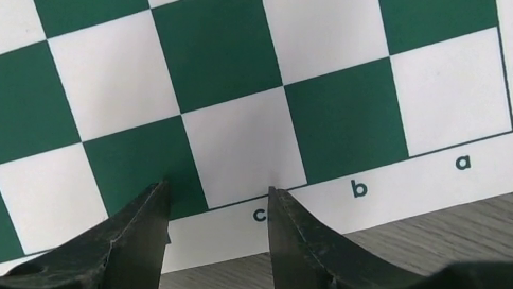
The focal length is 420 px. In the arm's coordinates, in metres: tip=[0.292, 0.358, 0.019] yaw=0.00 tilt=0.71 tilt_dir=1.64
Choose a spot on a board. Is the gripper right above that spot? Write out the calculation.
Board: at (348, 50)
Where the gripper would land: (216, 196)
Offset right in the picture: about 0.045 m
Offset up in the picture: about 0.052 m
Picture right, in the arm's axes = (cos(yaw), sin(yaw)) = (cos(0.00), sin(0.00)) = (1.000, 0.000)
Picture up, in the arm's axes = (-sin(yaw), cos(yaw)) = (0.000, 1.000)
Move = offset right * picture right + offset up * picture up = 0.045 * (1.000, 0.000) + 0.052 * (0.000, 1.000) = (0.045, 0.052) m
New position = tip + move = (0.292, 0.358) + (0.045, 0.052) = (0.337, 0.410) m
Distance to move = sqrt(0.045^2 + 0.052^2) = 0.069 m
Lined up (within 0.02 m)? 0.069 >= 0.02, so no
